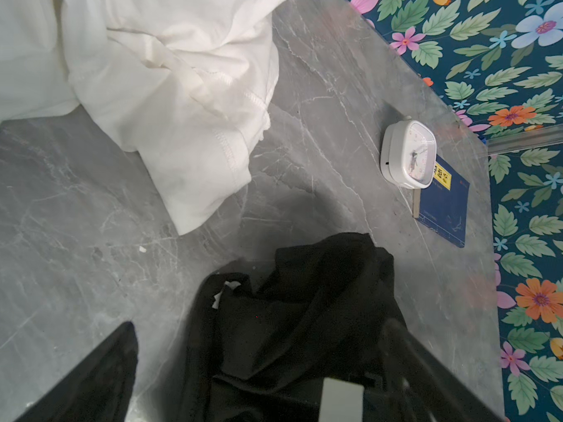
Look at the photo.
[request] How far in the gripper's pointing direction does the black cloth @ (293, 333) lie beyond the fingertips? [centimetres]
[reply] 8.7cm
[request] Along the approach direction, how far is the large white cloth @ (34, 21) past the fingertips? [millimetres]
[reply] 100mm
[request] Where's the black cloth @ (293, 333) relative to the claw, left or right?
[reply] Right
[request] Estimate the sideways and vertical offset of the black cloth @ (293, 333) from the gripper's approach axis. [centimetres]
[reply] Right: 2.6cm, then down: 11.9cm
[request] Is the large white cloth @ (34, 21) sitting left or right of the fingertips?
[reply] Left
